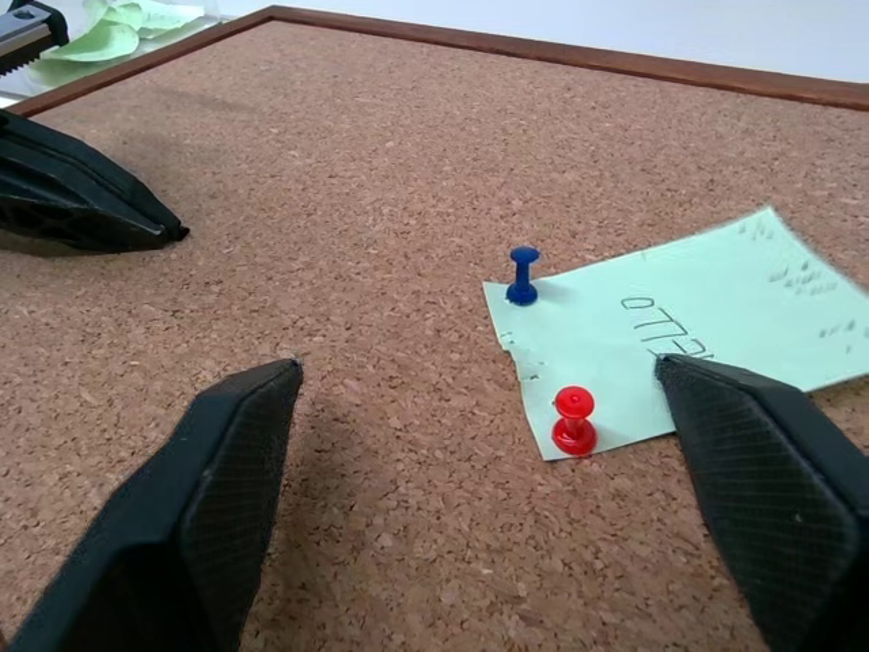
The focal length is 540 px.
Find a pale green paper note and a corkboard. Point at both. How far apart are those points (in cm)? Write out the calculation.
Pale green paper note: pixel (693, 333), depth ≈ 11.7 cm
Corkboard: pixel (340, 163), depth ≈ 18.7 cm
Offset across the image ≈ 10.6 cm
Depth offset = 18.7 - 11.7 = 7.0 cm
Total distance = √(offset across the image² + depth offset²) = √(10.6² + 7.0²) = 12.7 cm
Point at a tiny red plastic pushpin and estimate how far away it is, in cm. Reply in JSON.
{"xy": [572, 420], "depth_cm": 9.3}
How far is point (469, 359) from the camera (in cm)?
11.8
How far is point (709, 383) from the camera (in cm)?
8.4
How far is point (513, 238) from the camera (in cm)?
14.8
